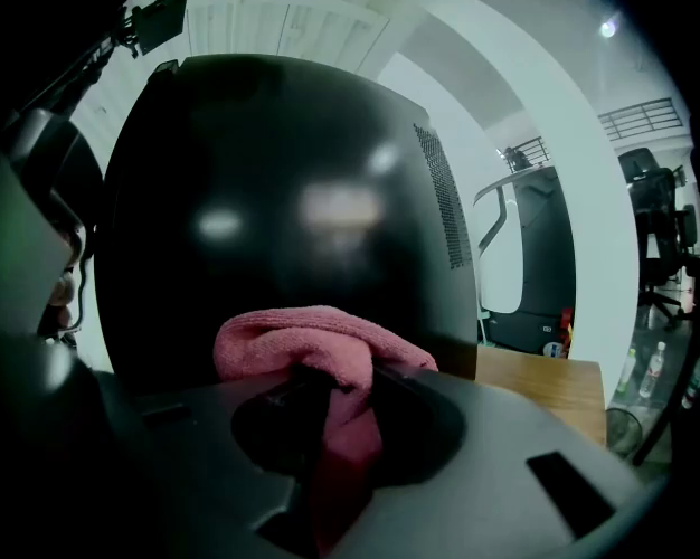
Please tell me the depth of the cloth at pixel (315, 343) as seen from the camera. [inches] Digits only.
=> 3.5
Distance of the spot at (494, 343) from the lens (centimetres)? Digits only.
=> 91.5
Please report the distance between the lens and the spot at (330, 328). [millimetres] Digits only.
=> 96
